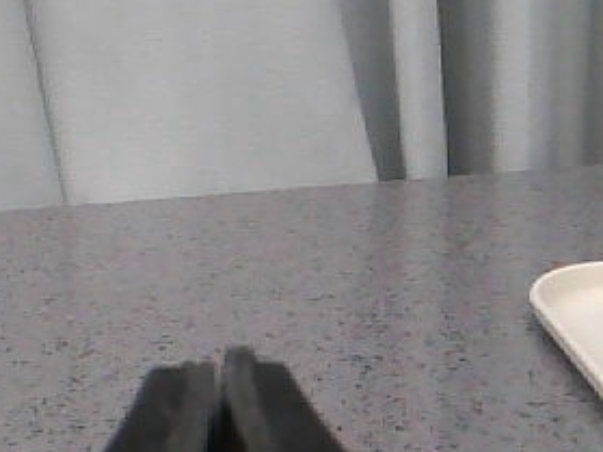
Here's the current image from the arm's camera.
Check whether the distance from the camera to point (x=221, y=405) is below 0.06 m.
No.
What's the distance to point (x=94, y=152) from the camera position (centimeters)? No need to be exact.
Maybe 63 cm.
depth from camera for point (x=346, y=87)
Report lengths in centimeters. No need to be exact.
64 cm or so.
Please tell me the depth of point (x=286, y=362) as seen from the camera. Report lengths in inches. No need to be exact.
Its depth is about 16 in.
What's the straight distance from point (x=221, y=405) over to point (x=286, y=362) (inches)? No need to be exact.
Just about 12 in.
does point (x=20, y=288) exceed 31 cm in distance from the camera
Yes.
